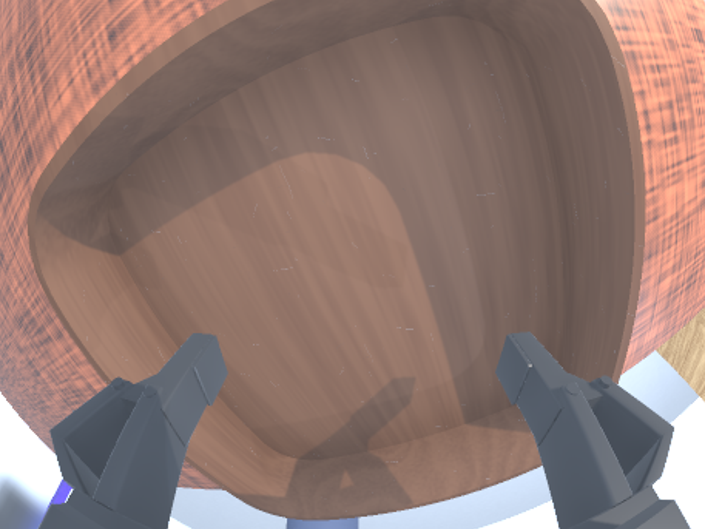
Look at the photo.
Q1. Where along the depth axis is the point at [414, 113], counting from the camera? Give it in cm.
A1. 9.7cm

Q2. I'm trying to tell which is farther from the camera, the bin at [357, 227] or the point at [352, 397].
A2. the point at [352, 397]

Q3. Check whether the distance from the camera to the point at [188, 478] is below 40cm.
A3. yes

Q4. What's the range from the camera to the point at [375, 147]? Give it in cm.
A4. 10.3cm

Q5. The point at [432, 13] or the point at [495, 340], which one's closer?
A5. the point at [432, 13]

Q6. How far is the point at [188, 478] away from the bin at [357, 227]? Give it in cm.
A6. 32.5cm

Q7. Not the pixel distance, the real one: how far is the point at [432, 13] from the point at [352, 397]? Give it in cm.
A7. 18.5cm

